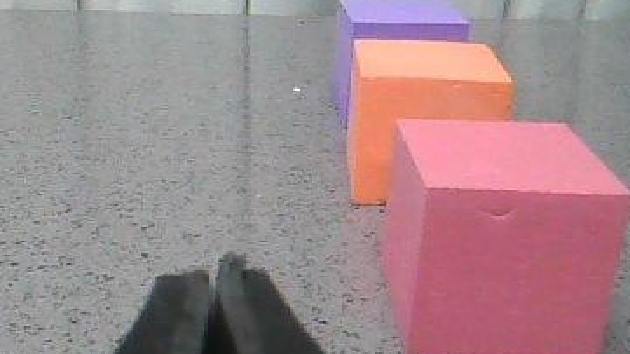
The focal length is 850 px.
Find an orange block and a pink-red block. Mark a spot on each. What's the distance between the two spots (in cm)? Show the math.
Orange block: at (428, 81), depth ≈ 36.0 cm
Pink-red block: at (506, 220), depth ≈ 25.8 cm
Offset in the image plane ≈ 4.8 cm
Depth offset = 36.0 - 25.8 = 10.2 cm
Total distance = √(offset in the image plane² + depth offset²) = √(4.8² + 10.2²) = 11.3 cm
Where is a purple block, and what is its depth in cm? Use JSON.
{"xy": [428, 20], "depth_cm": 45.8}
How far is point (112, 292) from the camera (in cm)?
31.5
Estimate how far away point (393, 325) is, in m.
0.290
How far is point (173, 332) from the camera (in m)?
0.099
